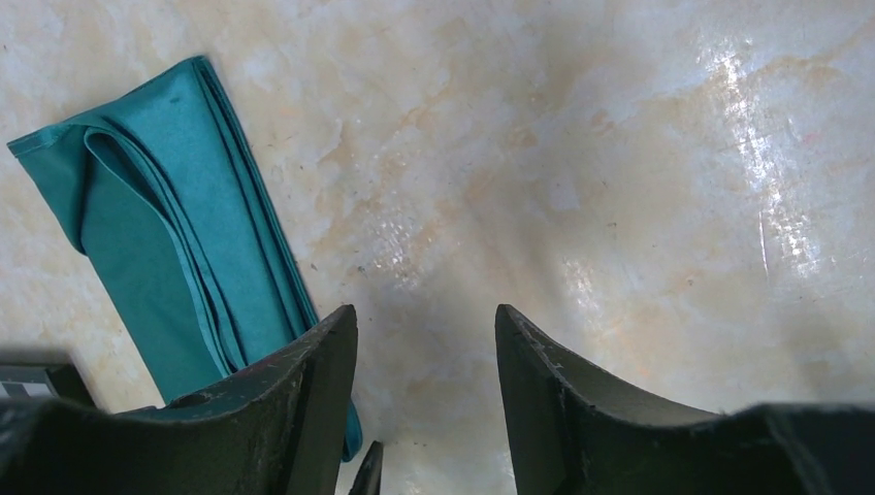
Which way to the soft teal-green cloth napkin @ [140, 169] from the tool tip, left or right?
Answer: left
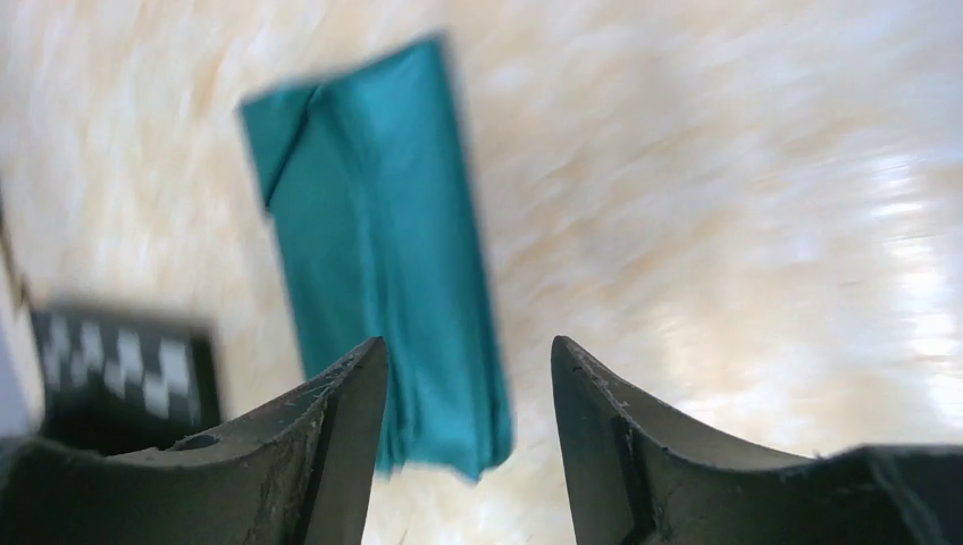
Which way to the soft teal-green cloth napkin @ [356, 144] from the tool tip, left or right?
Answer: left
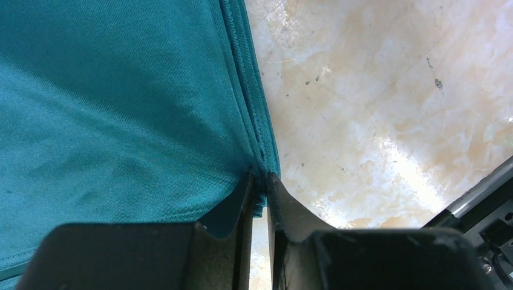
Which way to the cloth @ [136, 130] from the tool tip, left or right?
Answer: left
